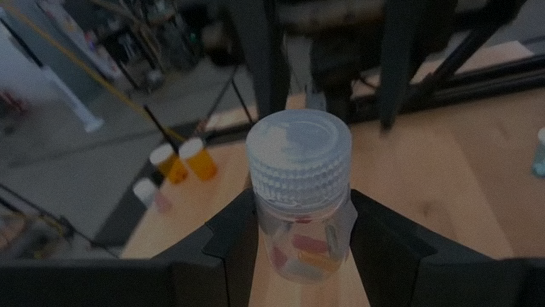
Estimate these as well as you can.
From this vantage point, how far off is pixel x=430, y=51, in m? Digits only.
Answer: 0.14
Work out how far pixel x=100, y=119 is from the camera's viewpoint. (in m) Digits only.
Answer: 4.21
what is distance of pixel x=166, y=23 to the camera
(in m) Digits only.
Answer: 4.22
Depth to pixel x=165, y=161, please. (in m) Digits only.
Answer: 0.50
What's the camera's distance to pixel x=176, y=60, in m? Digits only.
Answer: 4.41
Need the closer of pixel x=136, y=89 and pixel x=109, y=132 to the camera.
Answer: pixel x=109, y=132
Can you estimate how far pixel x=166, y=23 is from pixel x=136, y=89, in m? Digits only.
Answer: 1.14
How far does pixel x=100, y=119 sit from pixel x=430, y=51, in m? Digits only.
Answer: 4.94
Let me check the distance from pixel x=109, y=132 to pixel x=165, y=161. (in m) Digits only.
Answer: 3.77
